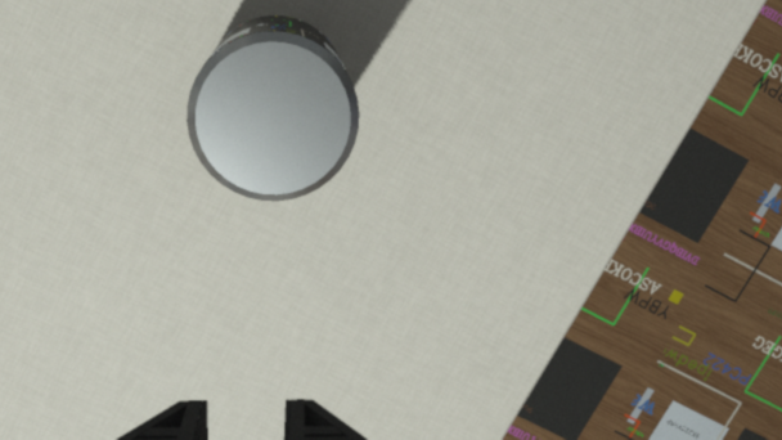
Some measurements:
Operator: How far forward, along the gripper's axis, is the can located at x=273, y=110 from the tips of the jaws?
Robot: about 25 cm
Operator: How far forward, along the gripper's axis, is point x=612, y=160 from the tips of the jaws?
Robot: about 36 cm
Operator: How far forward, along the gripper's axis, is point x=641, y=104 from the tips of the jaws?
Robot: about 36 cm
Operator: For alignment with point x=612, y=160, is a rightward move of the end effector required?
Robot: yes
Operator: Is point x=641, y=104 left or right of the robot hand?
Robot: right
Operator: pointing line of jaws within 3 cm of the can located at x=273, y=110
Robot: yes
